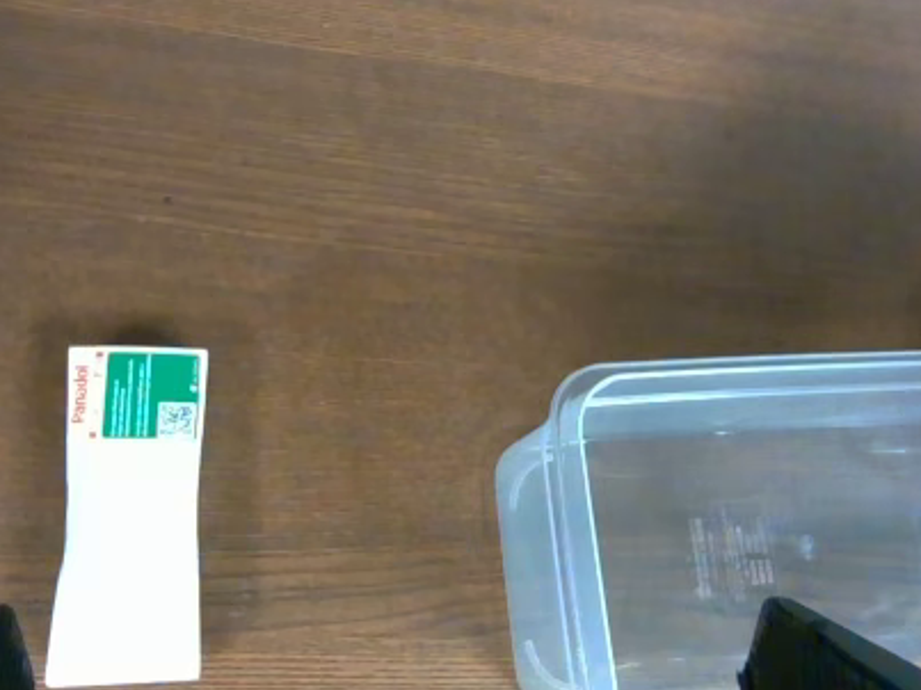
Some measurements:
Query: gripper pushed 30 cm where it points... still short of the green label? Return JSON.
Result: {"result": false}
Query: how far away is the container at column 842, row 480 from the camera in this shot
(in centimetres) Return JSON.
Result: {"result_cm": 35.9}
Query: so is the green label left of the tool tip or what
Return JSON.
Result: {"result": true}
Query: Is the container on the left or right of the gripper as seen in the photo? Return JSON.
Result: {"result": "right"}
